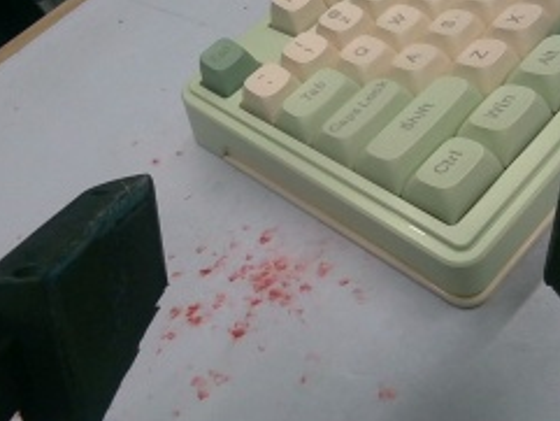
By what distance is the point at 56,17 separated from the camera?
1.532ft

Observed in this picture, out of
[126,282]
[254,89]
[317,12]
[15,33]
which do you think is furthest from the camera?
[15,33]

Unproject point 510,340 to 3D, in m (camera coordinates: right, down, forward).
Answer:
(0.059, 0.033, 0.123)

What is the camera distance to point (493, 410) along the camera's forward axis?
0.376 feet

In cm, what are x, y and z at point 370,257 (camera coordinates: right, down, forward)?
(2.9, 1.5, 15.7)

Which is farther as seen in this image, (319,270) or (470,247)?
(319,270)

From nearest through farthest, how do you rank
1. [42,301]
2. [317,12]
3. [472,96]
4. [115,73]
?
[42,301], [472,96], [317,12], [115,73]

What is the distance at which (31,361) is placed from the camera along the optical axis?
7.2cm

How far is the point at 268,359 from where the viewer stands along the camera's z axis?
0.149 m

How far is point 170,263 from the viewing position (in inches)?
7.51

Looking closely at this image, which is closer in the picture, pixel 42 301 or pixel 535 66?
pixel 42 301

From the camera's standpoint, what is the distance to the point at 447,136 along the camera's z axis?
14.2 centimetres

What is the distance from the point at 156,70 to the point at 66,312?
9.52 inches

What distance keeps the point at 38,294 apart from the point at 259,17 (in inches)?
9.79

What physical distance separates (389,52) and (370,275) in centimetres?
7.6

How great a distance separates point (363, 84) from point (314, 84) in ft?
0.053

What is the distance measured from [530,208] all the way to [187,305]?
0.113 meters

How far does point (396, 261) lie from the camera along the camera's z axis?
145 mm

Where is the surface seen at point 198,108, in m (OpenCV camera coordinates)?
(-0.030, -0.039, 0.198)

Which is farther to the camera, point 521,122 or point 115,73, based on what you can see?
point 115,73

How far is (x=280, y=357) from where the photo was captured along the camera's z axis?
0.484 feet

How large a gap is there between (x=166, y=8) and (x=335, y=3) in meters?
0.176

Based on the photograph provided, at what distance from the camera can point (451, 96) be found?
0.144 meters
